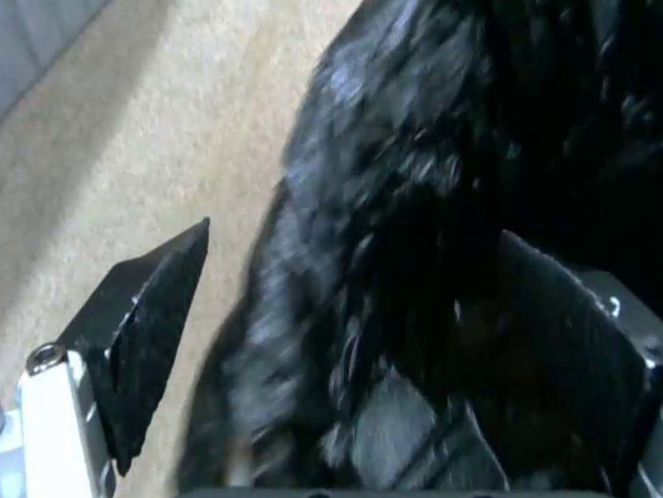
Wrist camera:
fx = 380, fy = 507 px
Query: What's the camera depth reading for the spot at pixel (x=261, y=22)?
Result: 17.5 in
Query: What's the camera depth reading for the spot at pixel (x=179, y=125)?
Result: 15.2 in
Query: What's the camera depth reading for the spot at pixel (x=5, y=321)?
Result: 12.1 in
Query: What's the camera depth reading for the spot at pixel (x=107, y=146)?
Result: 14.6 in
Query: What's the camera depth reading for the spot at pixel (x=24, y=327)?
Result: 12.1 in
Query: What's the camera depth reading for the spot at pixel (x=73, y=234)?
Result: 13.2 in
